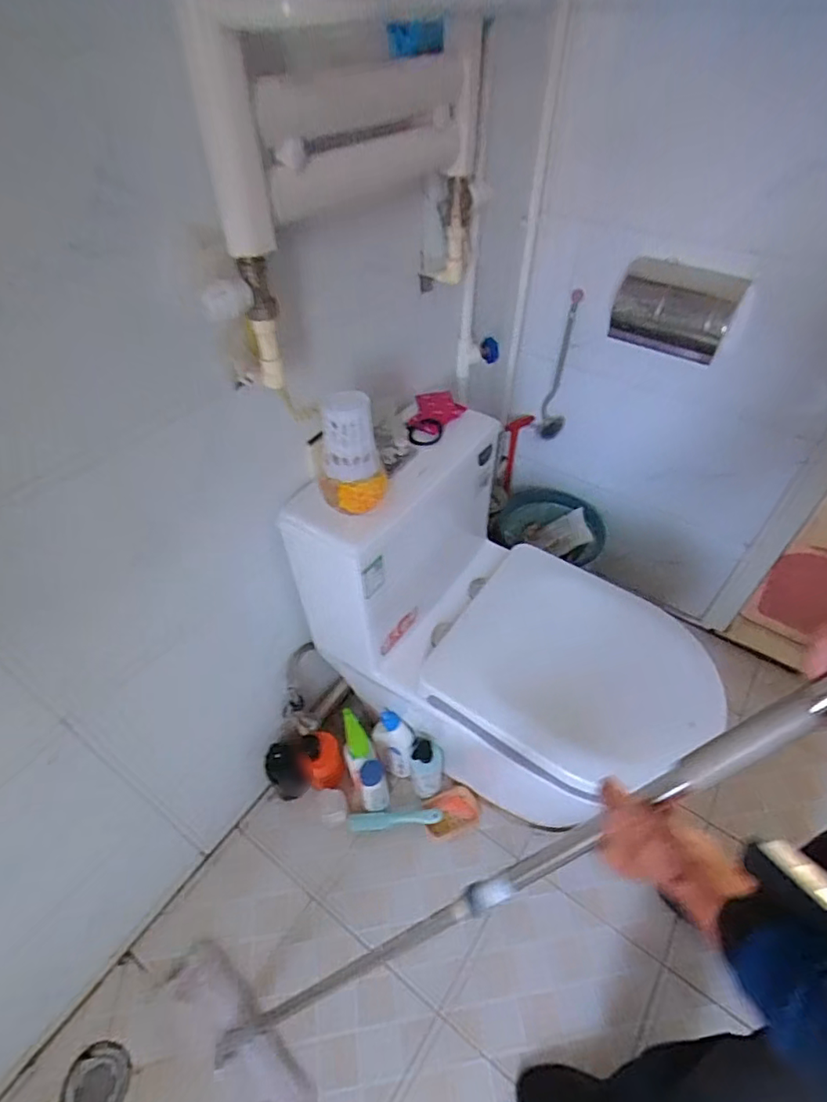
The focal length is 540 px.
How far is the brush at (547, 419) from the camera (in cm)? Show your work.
Opposite edges: (581, 289), (547, 440)
True span parallel to the image plane ~ 37.2 cm
Span in pixels = sqrt((581 - 547)**2 + (440 - 289)**2) = 155 px
Distance from the camera = focal length * true span / span in pixels = 540 * 37.2 / 155 = 129.6 cm
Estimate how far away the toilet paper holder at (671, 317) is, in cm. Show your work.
Opposite edges: (616, 291), (731, 323)
True span parallel to the image plane ~ 22.6 cm
Span in pixels = sqrt((731 - 616)**2 + (323 - 291)**2) = 119 px
Distance from the camera = focal length * true span / span in pixels = 540 * 22.6 / 119 = 102.6 cm
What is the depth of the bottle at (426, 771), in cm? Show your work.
Opposite edges: (425, 735), (425, 800)
True span parallel to the image plane ~ 14.0 cm
Span in pixels = 800 - 735 = 65 px
Distance from the camera = focal length * true span / span in pixels = 540 * 14.0 / 65 = 116.3 cm
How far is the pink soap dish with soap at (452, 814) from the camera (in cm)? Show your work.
Opposite edges: (426, 828), (479, 803)
True span parallel to the image plane ~ 12.9 cm
Span in pixels = sqrt((479 - 426)**2 + (828 - 803)**2) = 59 px
Distance from the camera = focal length * true span / span in pixels = 540 * 12.9 / 59 = 118.1 cm
